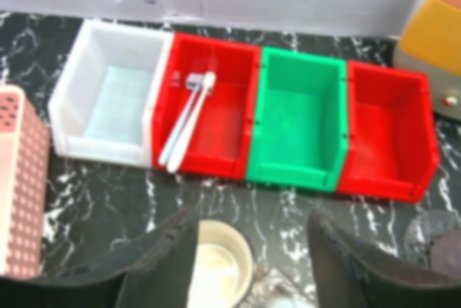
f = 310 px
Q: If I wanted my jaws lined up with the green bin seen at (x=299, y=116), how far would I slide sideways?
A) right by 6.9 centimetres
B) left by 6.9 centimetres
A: A) right by 6.9 centimetres
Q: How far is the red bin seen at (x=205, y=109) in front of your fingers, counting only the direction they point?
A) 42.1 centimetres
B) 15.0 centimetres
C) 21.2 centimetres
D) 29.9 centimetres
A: D) 29.9 centimetres
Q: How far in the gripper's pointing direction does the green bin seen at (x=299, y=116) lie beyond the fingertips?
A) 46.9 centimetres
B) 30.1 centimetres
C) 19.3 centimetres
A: B) 30.1 centimetres
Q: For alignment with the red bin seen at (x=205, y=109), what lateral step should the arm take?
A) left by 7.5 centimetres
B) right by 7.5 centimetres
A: A) left by 7.5 centimetres
